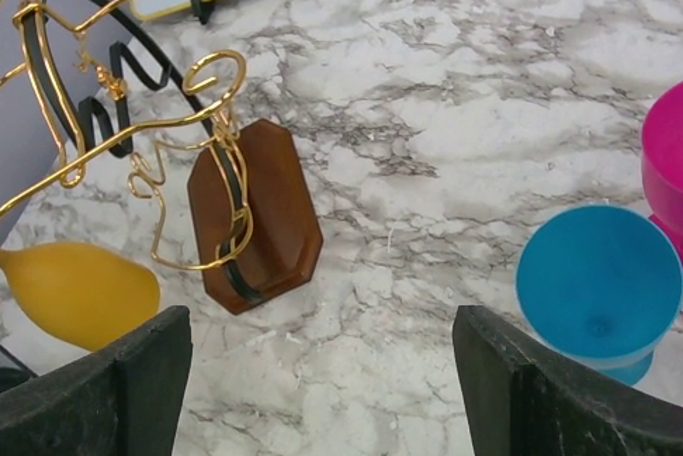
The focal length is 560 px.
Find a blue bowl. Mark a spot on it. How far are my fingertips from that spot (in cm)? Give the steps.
Where the fingertips would meet: at (323, 314), depth ≈ 14.9 cm
Blue bowl: at (600, 272), depth ≈ 32.2 cm
Forward = object depth - fingertip depth = 32.2 - 14.9 = 17.3 cm
Right of the fingertips ≈ 15.4 cm
Down from the fingertips ≈ -0.3 cm
Distance = √(forward² + right² + down²) = √(17.3² + 15.4² + (-0.3)²) = 23.2 cm
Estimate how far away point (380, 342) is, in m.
0.495
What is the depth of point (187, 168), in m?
0.670
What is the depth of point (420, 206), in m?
0.529
